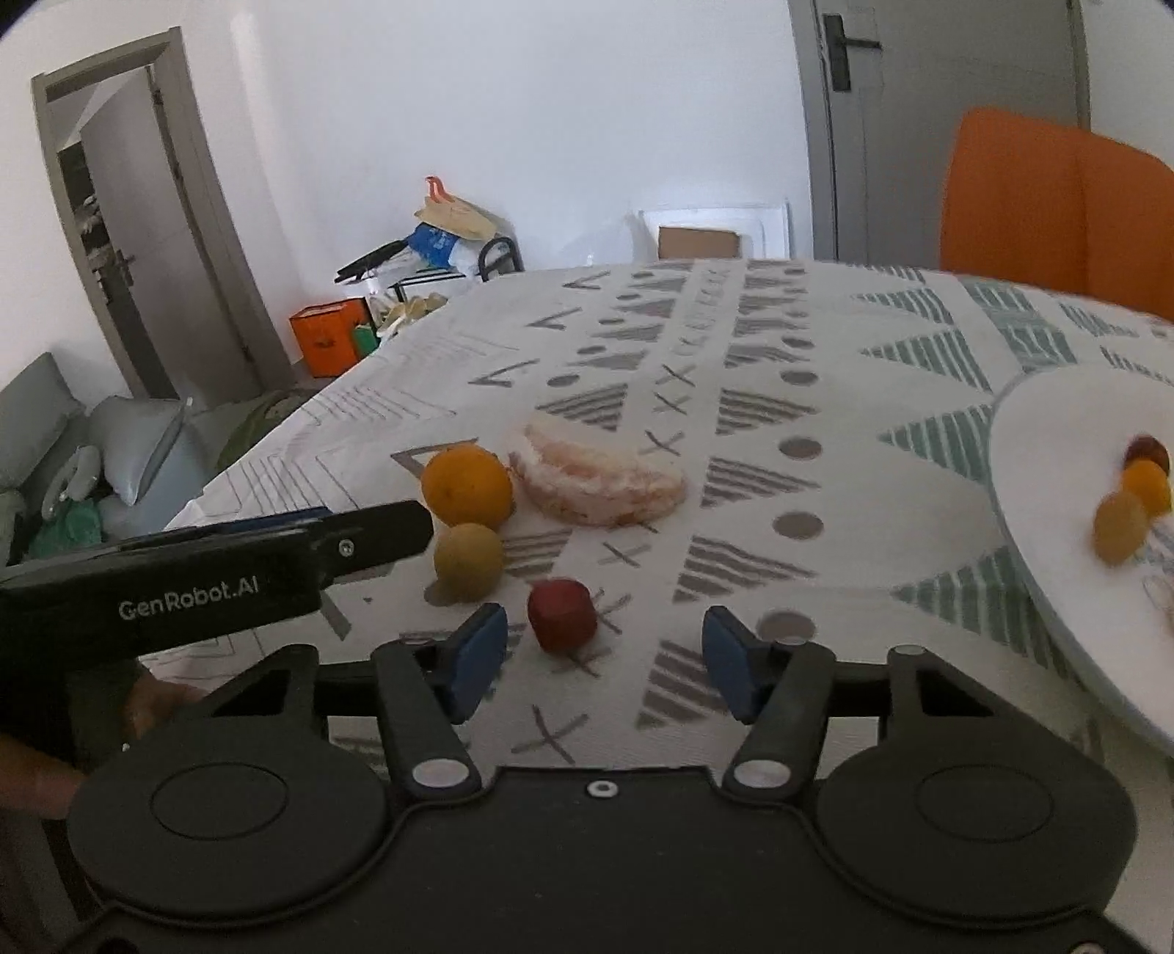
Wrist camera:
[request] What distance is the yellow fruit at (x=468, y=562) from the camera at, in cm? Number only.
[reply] 18.6
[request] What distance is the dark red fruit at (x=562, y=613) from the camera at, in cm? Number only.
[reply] 16.3
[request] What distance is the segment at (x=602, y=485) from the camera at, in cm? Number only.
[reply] 20.4
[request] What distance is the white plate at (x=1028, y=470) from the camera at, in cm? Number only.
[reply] 15.2
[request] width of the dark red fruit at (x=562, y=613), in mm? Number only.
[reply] 22
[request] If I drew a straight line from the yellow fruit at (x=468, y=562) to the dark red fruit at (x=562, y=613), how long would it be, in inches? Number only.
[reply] 1.7
